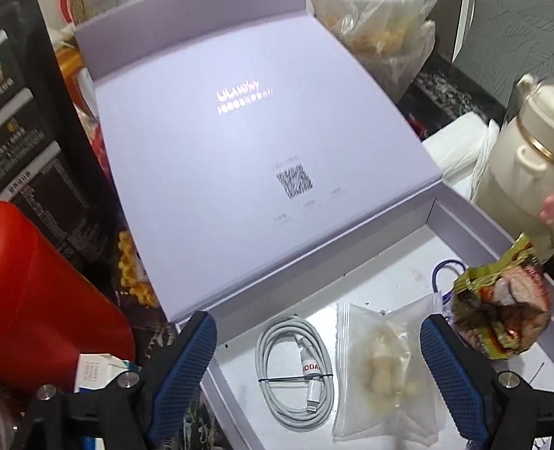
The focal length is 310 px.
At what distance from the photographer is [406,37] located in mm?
300

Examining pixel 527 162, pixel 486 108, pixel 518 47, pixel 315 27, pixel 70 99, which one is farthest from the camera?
pixel 518 47

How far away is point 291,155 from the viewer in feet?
0.686

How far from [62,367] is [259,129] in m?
0.207

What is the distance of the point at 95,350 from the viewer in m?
0.170

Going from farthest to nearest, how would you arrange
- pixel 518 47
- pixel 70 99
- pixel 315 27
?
pixel 518 47
pixel 315 27
pixel 70 99

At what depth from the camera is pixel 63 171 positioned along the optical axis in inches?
7.80

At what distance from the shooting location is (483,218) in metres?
0.193

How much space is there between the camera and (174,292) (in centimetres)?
17.7

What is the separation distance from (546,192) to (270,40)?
252 mm

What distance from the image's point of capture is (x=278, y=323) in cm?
21.8

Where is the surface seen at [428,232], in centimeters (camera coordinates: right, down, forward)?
(13.2, 0.7, 25.0)

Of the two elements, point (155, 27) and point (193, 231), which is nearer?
point (193, 231)

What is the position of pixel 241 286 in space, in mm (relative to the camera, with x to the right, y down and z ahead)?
(-22, 36, 182)

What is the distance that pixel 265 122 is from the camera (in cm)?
21.6

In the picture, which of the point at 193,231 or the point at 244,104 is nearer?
the point at 193,231

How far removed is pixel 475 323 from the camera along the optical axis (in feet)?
0.467

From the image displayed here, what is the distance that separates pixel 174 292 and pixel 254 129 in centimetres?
12.2

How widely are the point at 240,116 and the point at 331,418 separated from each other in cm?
21.8

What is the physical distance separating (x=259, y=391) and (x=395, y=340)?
0.320 feet

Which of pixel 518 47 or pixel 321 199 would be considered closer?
pixel 321 199

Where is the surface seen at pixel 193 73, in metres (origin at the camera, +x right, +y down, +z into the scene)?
(-0.071, -0.122, 0.228)

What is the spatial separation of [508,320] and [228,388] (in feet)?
0.590
